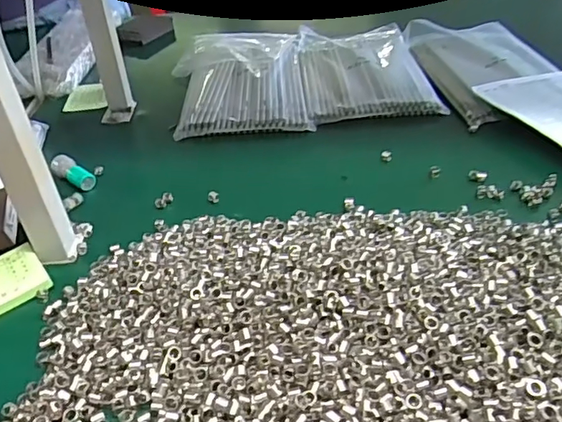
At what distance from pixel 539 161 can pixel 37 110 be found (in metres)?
0.725

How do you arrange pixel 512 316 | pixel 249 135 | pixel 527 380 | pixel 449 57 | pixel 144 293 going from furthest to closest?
1. pixel 449 57
2. pixel 249 135
3. pixel 144 293
4. pixel 512 316
5. pixel 527 380

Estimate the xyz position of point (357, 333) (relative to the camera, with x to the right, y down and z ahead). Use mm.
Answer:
(57, 91, 391)

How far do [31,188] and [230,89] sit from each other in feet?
1.270

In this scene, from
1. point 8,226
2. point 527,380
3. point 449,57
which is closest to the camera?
point 527,380

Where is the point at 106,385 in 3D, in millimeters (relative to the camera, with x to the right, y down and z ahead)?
(-128, 127, 385)

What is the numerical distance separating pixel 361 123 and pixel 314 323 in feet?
1.289

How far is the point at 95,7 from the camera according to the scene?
70.4cm

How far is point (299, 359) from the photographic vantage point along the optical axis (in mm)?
373

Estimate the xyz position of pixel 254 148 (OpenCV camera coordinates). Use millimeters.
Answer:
(-34, -81, 684)

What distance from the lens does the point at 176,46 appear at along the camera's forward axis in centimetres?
101.4

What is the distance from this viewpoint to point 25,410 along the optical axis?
0.373m

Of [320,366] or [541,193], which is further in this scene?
[541,193]

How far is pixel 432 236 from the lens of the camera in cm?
48.7

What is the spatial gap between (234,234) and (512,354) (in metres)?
0.265

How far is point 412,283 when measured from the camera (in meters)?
0.421

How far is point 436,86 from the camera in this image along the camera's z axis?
0.762 m

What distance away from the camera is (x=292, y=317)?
401 mm

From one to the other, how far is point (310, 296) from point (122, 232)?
23.8 centimetres

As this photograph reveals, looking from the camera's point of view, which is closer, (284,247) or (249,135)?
(284,247)

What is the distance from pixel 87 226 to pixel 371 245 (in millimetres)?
297

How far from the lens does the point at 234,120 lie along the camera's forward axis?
0.706m

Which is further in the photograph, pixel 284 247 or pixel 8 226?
pixel 8 226
